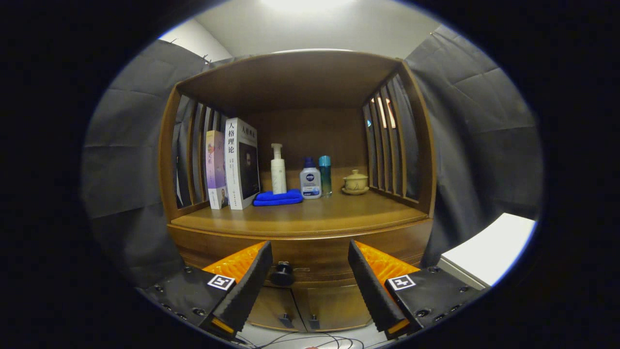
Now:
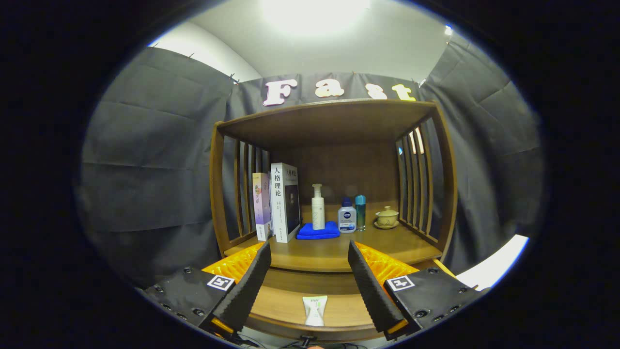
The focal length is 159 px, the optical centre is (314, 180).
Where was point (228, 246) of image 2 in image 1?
[177, 215]
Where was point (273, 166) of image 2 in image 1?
[228, 121]
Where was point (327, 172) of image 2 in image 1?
[289, 136]
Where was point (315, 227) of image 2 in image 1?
[274, 192]
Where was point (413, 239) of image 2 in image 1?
[388, 203]
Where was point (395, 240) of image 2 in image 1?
[367, 205]
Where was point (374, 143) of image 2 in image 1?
[339, 108]
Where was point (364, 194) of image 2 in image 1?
[329, 155]
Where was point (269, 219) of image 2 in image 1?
[223, 183]
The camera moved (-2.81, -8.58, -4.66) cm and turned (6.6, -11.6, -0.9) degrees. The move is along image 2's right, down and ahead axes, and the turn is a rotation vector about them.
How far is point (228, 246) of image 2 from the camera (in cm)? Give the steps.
In image 1: (177, 215)
Lens distortion: too large to triangulate
Depth by eye ≈ 35.7 cm
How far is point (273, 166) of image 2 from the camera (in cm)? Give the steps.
In image 1: (228, 121)
Lens distortion: too large to triangulate
Depth by eye ≈ 45.9 cm
